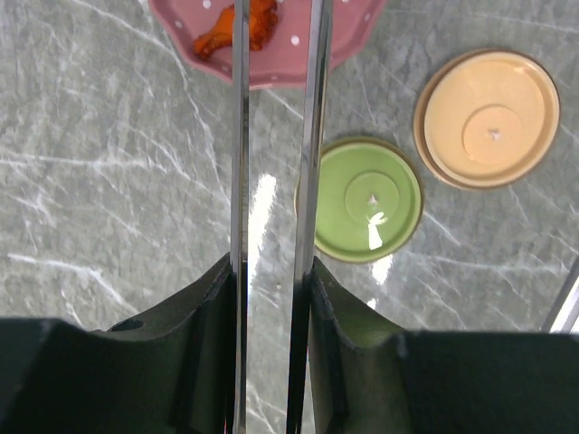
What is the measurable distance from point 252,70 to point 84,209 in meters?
0.213

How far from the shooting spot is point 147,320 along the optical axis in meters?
0.079

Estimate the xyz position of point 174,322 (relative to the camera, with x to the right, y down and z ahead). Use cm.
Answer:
(-2.5, 2.3, 7.7)

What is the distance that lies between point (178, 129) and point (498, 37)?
280 millimetres

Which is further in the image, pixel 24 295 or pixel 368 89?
pixel 24 295

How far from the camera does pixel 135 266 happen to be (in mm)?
357

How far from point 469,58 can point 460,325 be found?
0.242m

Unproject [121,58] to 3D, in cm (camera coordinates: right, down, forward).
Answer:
(-14.8, -14.3, 31.2)

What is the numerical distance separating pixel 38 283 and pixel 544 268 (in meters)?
0.503

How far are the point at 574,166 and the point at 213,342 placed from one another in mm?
350

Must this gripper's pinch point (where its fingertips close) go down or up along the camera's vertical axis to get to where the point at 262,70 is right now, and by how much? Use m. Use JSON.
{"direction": "up", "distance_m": 0.142}

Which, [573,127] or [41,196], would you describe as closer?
[573,127]

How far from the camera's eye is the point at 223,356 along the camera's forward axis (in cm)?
9.5

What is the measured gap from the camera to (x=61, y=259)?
0.362 meters

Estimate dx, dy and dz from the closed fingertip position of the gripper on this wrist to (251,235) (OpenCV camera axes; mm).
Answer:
(-29, -2, 190)

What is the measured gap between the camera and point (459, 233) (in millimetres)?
322

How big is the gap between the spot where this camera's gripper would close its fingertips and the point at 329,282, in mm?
45

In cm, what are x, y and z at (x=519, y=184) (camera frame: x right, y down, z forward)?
(20.3, -3.0, 30.8)

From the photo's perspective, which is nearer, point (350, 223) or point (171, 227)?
point (350, 223)

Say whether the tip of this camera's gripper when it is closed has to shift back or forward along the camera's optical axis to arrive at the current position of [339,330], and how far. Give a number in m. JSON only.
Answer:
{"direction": "back", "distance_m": 0.078}

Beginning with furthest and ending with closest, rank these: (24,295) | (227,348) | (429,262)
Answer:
(24,295) > (429,262) > (227,348)

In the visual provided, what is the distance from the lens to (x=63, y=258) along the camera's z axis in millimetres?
362

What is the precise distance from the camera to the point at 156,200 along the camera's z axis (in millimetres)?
339

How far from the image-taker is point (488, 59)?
275mm

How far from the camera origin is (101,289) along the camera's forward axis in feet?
1.201

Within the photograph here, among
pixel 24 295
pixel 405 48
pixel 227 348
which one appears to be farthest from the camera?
pixel 24 295

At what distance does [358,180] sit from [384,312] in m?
0.135
